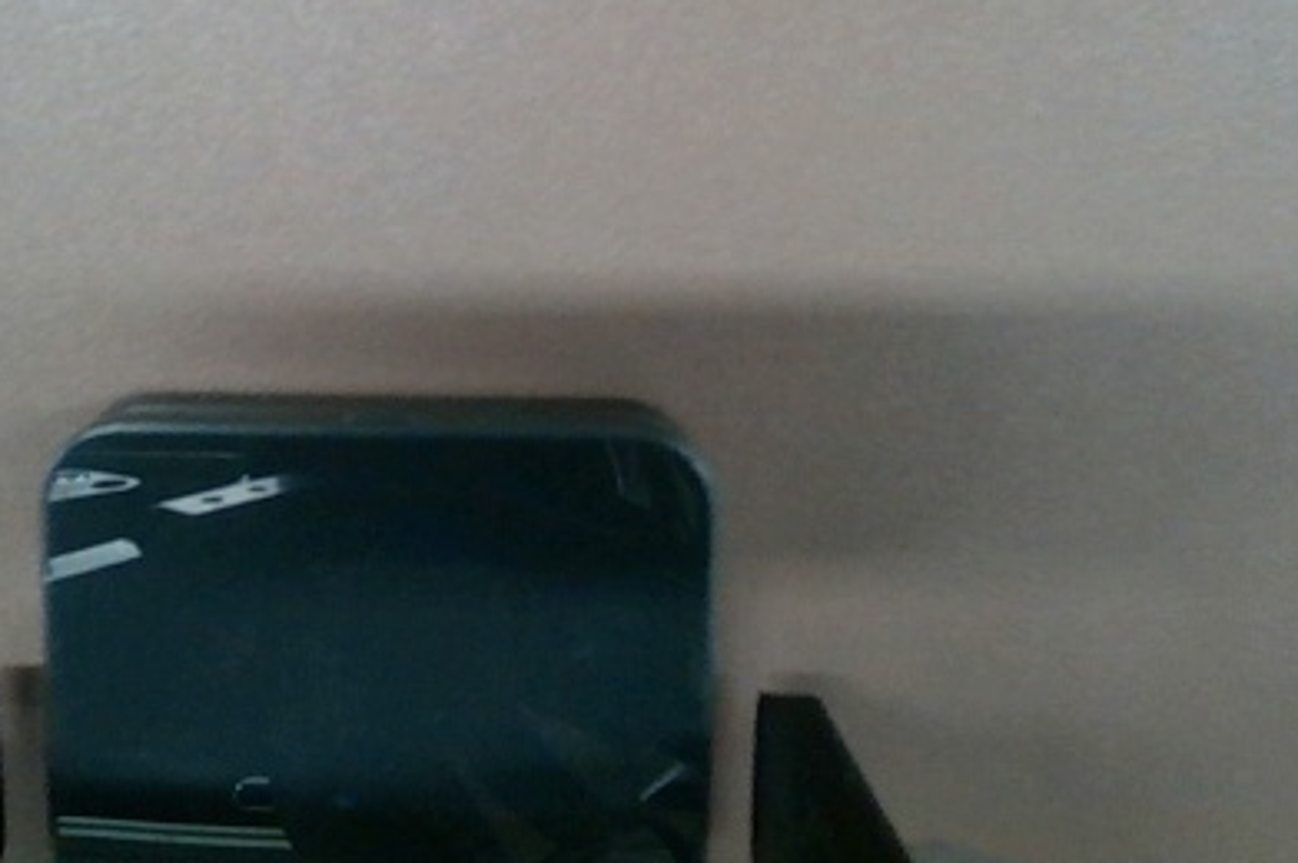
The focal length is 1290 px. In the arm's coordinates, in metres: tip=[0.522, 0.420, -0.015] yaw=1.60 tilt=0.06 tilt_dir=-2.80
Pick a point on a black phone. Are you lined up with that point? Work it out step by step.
Black phone: at (376, 738)
Where the gripper would land: (388, 724)
Error right in the image ≈ 0.001 m
Error up in the image ≈ 0.009 m
Image right, in the arm's axes = (cos(yaw), sin(yaw)) = (cos(1.60), sin(1.60)) = (-0.029, 1.000)
Image up, in the arm's axes = (-sin(yaw), cos(yaw)) = (-1.000, -0.029)
Move = error right × image right + error up × image up = 0.001 × (-0.029, 1.000) + 0.009 × (-1.000, -0.029) = (-0.009, 0.001) m
Goal = tip + move = (0.522, 0.420) + (-0.009, 0.001) = (0.513, 0.421) m
Distance to move = √((-0.009)² + 0.001²) = 0.009 m
Lined up (within 0.02 m)? 0.009 < 0.02, so yes
